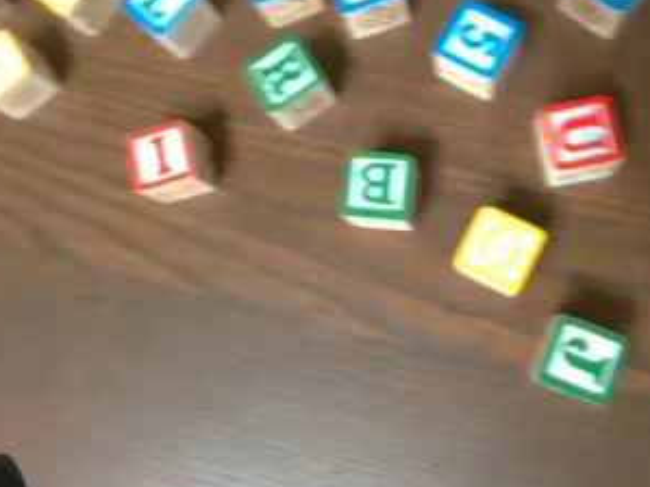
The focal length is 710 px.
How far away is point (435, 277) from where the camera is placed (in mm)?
334

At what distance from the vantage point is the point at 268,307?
351 millimetres

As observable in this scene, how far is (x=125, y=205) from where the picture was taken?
1.231 feet

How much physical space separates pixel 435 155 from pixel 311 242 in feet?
0.243

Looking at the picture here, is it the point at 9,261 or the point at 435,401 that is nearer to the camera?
the point at 435,401

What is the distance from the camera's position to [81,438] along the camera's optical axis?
14.33 inches

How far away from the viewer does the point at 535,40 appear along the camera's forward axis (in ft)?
1.109

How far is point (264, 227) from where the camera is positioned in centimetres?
35.6

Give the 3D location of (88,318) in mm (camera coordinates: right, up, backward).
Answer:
(-122, -39, -371)

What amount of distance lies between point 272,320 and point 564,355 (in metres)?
0.139

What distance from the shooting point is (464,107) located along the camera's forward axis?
1.120 ft

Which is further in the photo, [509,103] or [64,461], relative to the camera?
[64,461]

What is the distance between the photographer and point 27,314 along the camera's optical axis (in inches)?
14.95

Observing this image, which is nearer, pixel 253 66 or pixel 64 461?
pixel 253 66

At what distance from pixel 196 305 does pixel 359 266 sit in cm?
8.5

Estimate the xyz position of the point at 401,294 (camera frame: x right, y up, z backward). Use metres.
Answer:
(0.037, -0.024, -0.337)

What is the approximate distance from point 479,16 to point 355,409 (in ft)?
0.626

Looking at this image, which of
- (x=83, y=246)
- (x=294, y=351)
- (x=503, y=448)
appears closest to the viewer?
(x=503, y=448)

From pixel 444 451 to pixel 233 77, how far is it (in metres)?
0.215

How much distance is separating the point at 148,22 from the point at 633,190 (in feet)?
0.811

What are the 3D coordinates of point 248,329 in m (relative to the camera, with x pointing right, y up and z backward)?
(-0.037, -0.042, -0.351)

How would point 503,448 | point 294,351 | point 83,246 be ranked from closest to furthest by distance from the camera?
point 503,448 → point 294,351 → point 83,246

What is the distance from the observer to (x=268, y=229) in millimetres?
356
